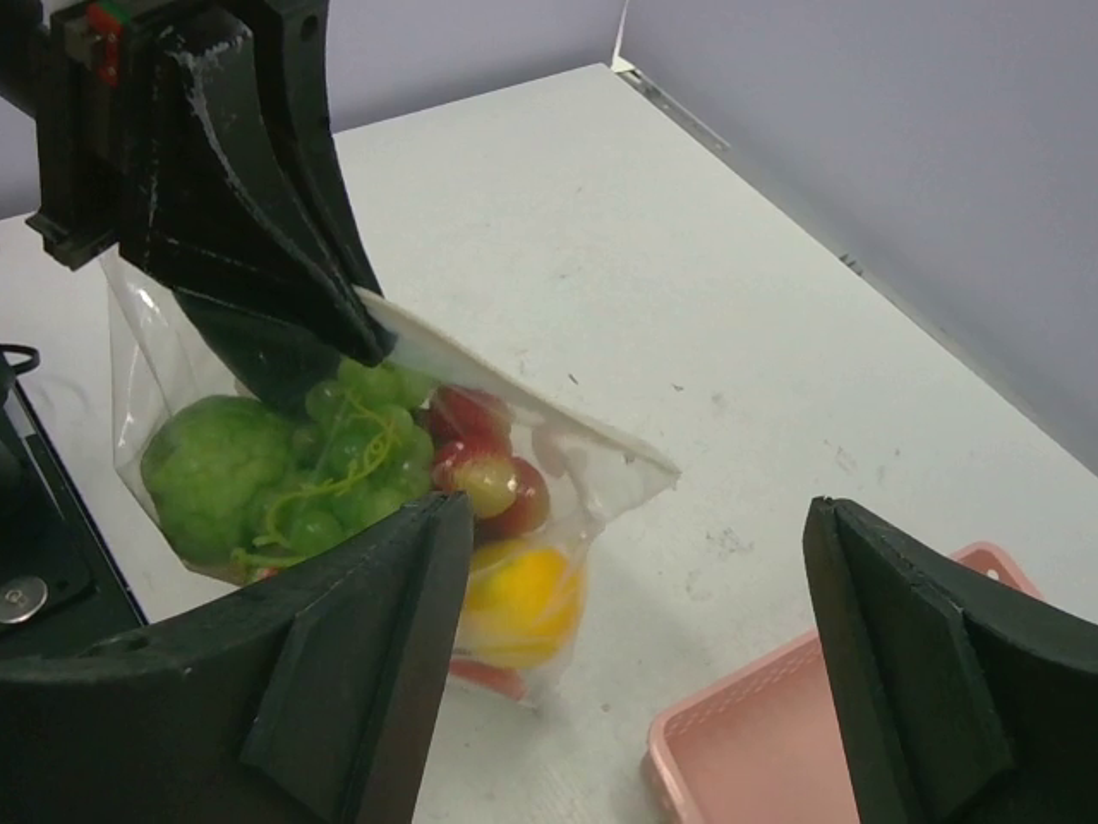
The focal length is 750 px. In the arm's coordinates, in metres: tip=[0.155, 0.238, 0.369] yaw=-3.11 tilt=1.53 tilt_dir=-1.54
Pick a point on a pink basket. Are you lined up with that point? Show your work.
Pink basket: at (743, 759)
Where the gripper would land if lowered vertically: (522, 815)
Gap right in the picture ≈ 0.138 m
Gap up in the picture ≈ 0.037 m
Picture right, in the arm's axes = (cos(yaw), sin(yaw)) = (cos(-3.11), sin(-3.11)) = (-1.000, -0.032)
Picture up, in the arm's axes = (-sin(yaw), cos(yaw)) = (0.032, -1.000)
Move = gap right * picture right + gap up * picture up = 0.138 * (-1.000, -0.032) + 0.037 * (0.032, -1.000) = (-0.137, -0.041) m
Goal = tip + move = (0.155, 0.238) + (-0.137, -0.041) = (0.018, 0.197) m
Length of the move = sqrt((-0.137)^2 + (-0.041)^2) = 0.143 m
Lined up (within 0.02 m)? 0.143 >= 0.02, so no
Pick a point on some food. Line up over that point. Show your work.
Food: at (525, 582)
Where the gripper would land if lowered vertically: (522, 815)
Gap right in the picture ≈ -0.017 m
Gap up in the picture ≈ 0.063 m
Picture right, in the arm's axes = (cos(yaw), sin(yaw)) = (cos(-3.11), sin(-3.11)) = (-1.000, -0.032)
Picture up, in the arm's axes = (-sin(yaw), cos(yaw)) = (0.032, -1.000)
Move = gap right * picture right + gap up * picture up = -0.017 * (-1.000, -0.032) + 0.063 * (0.032, -1.000) = (0.019, -0.062) m
Goal = tip + move = (0.155, 0.238) + (0.019, -0.062) = (0.174, 0.176) m
Length of the move = sqrt(0.019^2 + (-0.062)^2) = 0.065 m
Lined up before moving (within 0.02 m)? 0.065 >= 0.02, so no
